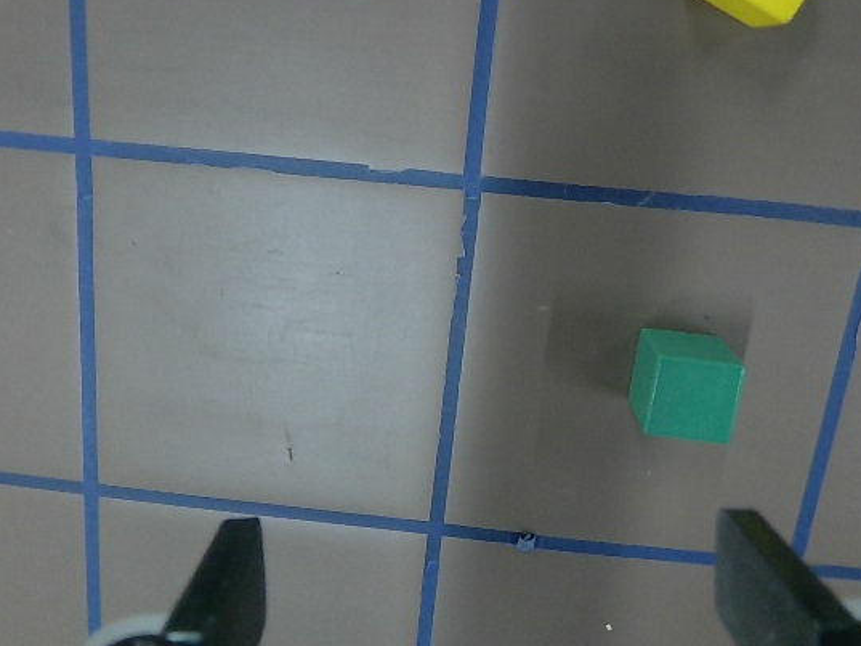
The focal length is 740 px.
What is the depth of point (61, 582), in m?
0.539
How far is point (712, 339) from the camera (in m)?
0.451
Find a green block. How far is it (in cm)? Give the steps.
Position in the image: (687, 377)
Edge pixels: (632, 379), (739, 392)
Apparent size = √((739 − 632)² + (392 − 379)²) = 108 px
Physical size ≈ 6.0 cm
Depth = focal length × physical size / apparent size = 740 × 6.0 / 108 = 41.1 cm
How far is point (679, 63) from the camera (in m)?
0.422
